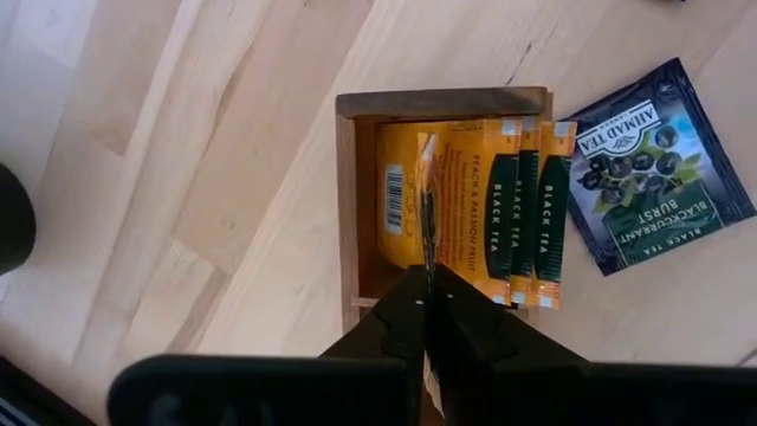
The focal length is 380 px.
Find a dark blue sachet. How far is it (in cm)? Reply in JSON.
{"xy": [651, 166], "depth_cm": 16.7}
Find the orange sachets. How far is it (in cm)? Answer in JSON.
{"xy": [503, 202], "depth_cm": 12.5}
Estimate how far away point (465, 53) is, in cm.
17.8
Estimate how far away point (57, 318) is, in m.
0.26
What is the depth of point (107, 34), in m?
0.21
